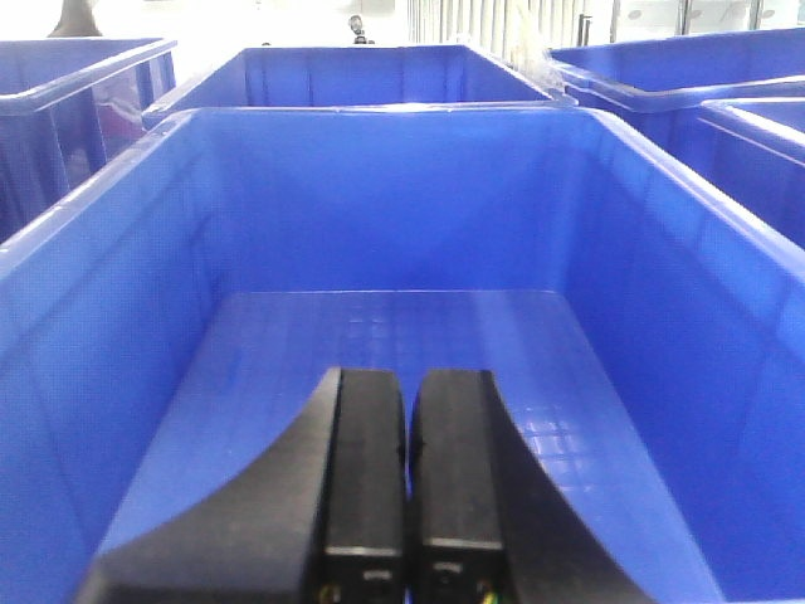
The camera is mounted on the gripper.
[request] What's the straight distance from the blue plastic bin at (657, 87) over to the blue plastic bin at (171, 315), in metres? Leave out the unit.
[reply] 0.776
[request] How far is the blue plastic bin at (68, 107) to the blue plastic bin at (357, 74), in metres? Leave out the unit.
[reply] 0.394
